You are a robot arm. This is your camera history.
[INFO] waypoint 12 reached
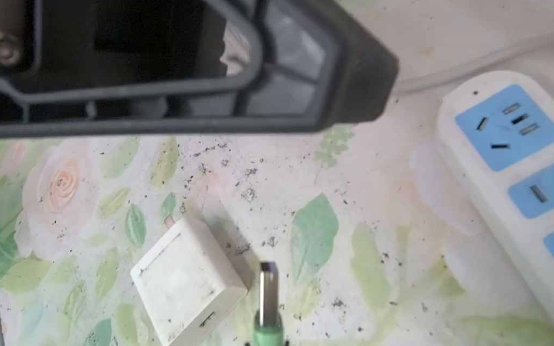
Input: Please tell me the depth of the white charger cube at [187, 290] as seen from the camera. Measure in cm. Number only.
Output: 21.8
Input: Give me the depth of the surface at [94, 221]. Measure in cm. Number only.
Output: 30.7
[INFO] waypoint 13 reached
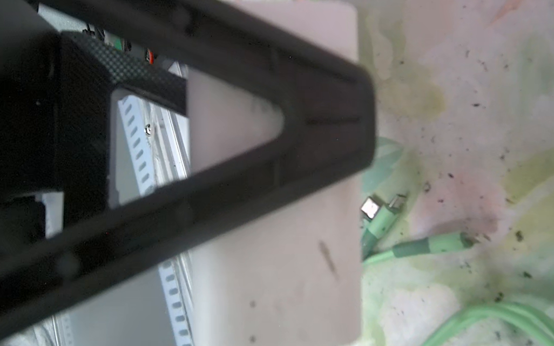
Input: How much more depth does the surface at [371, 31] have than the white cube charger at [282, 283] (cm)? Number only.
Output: 9.6
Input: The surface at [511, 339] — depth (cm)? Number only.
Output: 14.0
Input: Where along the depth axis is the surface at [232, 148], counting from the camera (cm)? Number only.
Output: 6.5
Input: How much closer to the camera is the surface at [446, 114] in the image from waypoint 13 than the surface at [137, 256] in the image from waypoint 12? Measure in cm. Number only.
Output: 13.2
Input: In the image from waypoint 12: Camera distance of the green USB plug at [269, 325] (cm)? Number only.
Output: 8.9
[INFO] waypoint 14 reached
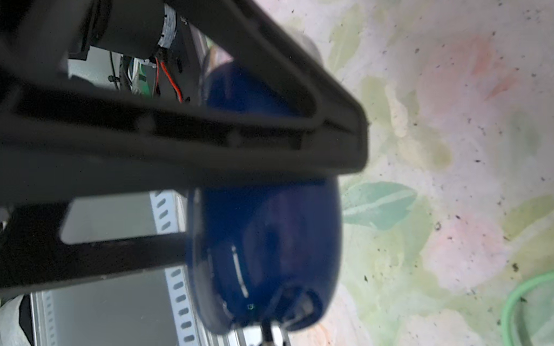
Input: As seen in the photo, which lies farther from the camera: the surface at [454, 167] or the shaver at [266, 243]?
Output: surface at [454, 167]
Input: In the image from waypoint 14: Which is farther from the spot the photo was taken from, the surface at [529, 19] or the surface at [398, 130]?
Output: surface at [398, 130]
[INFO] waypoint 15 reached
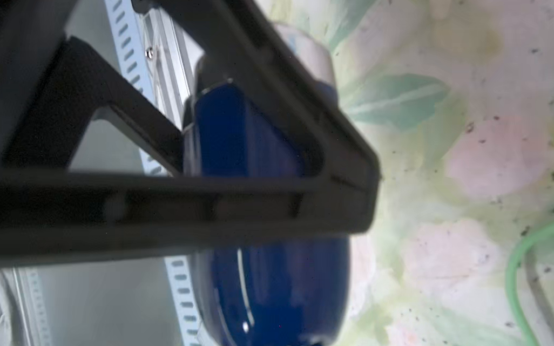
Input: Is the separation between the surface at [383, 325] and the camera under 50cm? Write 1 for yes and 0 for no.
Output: 1
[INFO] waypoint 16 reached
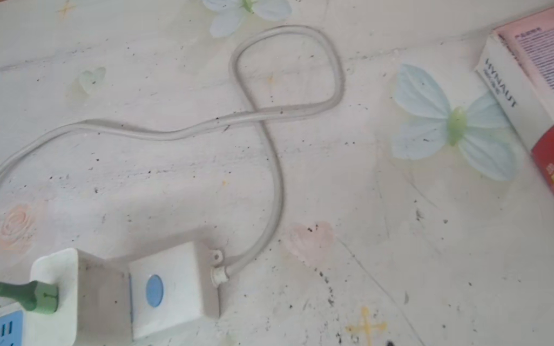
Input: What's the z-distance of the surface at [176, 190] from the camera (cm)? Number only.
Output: 32.0
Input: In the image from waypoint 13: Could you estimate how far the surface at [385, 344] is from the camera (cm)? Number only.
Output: 17.8
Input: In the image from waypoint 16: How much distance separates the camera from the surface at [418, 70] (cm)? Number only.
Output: 31.1
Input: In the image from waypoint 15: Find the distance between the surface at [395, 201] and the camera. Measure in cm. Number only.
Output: 18.7
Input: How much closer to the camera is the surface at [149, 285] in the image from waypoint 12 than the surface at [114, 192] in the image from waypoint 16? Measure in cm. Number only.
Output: 10.3
